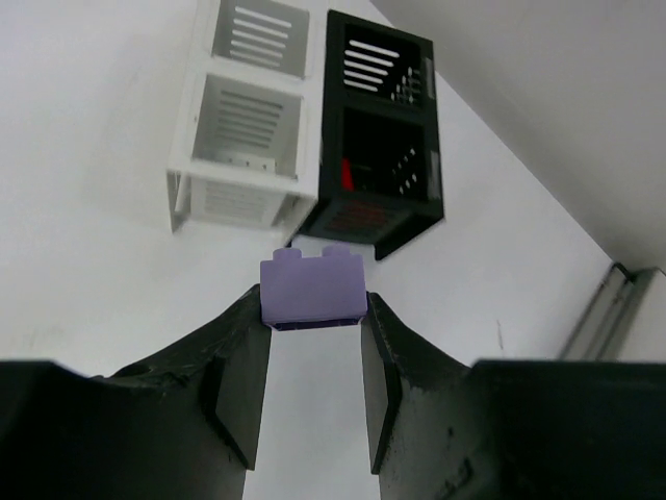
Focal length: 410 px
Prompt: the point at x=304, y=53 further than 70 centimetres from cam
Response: No

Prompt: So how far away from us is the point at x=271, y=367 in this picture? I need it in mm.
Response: 380 millimetres

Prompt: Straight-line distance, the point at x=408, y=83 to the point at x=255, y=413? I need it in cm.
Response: 36.4 centimetres

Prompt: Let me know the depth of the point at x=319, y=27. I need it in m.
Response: 0.354 metres

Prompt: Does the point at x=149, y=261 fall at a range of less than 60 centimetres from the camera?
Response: Yes

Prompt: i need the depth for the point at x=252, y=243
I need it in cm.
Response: 41.0 centimetres

